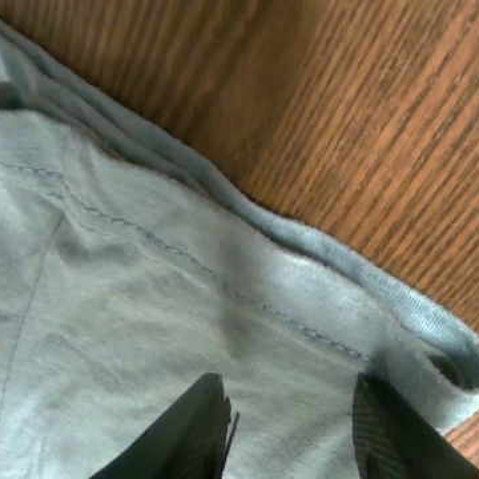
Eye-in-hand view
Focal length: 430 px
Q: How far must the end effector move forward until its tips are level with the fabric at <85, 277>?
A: 1.1 in or so.
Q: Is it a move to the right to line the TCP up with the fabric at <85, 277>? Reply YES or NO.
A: NO
